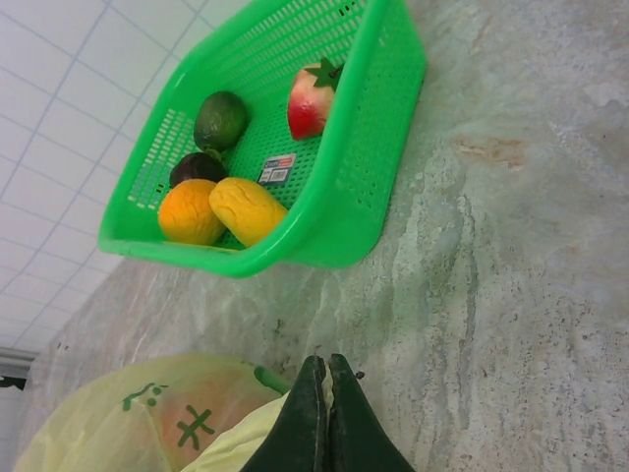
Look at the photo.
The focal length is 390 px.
camera range gap the surface at [190, 131] over the surface at [384, 206] (cm)	23
d(the surface at [190, 131], the surface at [367, 325]) (cm)	37
the surface at [367, 325] observed depth (cm)	25
nearest pick (the surface at [69, 393], the surface at [9, 126])	surface at [9, 126]
